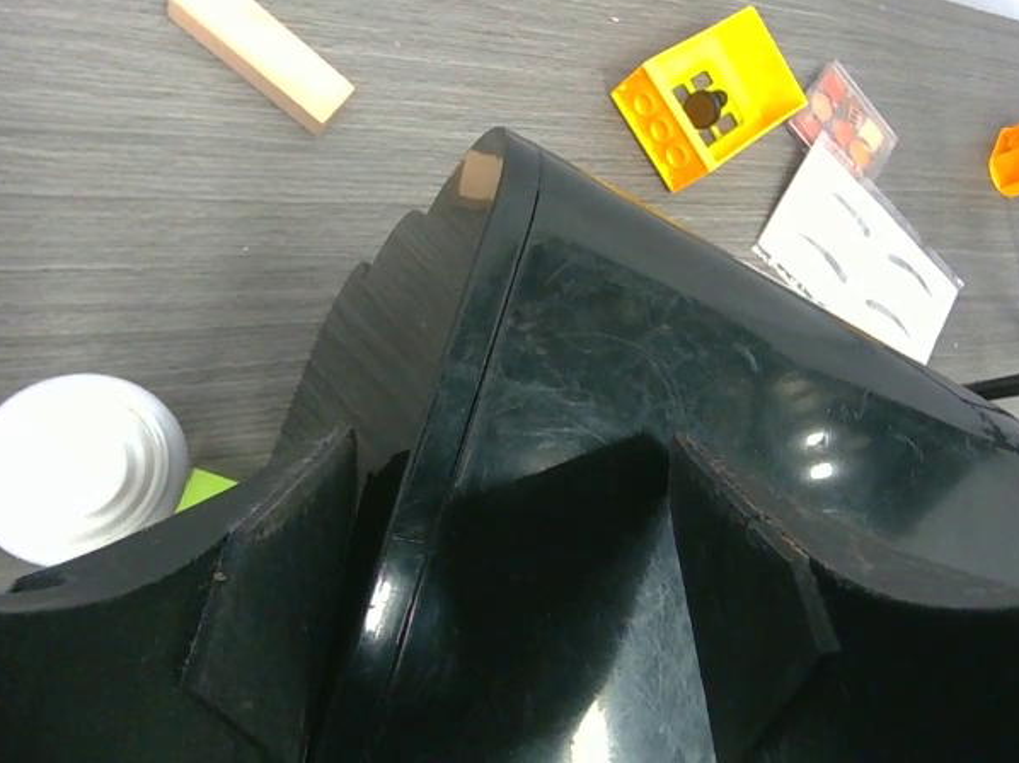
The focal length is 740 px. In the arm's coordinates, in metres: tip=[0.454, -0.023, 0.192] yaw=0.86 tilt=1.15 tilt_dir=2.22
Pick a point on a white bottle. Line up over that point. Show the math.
White bottle: at (79, 465)
Where the gripper would land: (510, 447)
Error right in the image ~ -0.078 m
Error up in the image ~ -0.004 m
Image right, in the arm's axes = (cos(yaw), sin(yaw)) = (cos(0.86), sin(0.86)) = (0.652, 0.758)
Image up, in the arm's axes = (-sin(yaw), cos(yaw)) = (-0.758, 0.652)
Move = error right * image right + error up * image up = -0.078 * (0.652, 0.758) + (-0.004) * (-0.758, 0.652) = (-0.048, -0.062) m
New position = tip + move = (0.454, -0.023) + (-0.048, -0.062) = (0.406, -0.085) m
Length of the move = sqrt((-0.048)**2 + (-0.062)**2) = 0.078 m
Already lined up (within 0.02 m)? 0.078 >= 0.02, so no
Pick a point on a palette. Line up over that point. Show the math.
Palette: at (840, 114)
Where the gripper would land: (510, 447)
Error right in the image ~ 0.309 m
Error up in the image ~ 0.248 m
Image right, in the arm's axes = (cos(yaw), sin(yaw)) = (cos(0.86), sin(0.86)) = (0.652, 0.758)
Image up, in the arm's axes = (-sin(yaw), cos(yaw)) = (-0.758, 0.652)
Move = error right * image right + error up * image up = 0.309 * (0.652, 0.758) + 0.248 * (-0.758, 0.652) = (0.013, 0.396) m
New position = tip + move = (0.454, -0.023) + (0.013, 0.396) = (0.467, 0.373) m
Length of the move = sqrt(0.013**2 + 0.396**2) = 0.396 m
Already lined up (within 0.02 m)? 0.396 >= 0.02, so no
